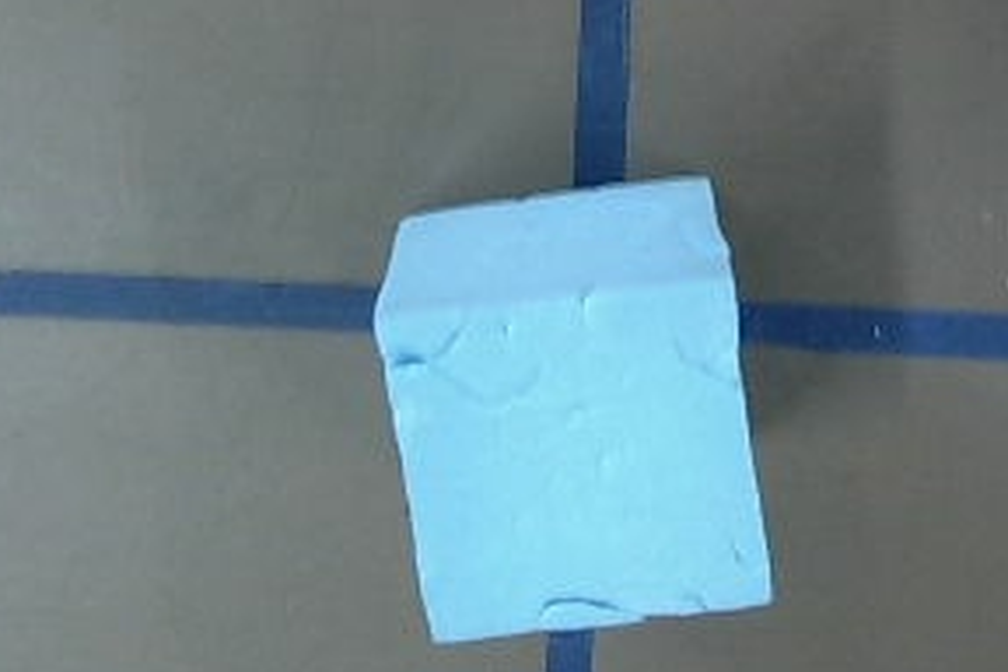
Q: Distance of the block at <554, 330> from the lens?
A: 26.6 cm
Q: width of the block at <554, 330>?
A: 5.7 cm
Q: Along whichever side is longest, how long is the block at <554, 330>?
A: 8.1 cm
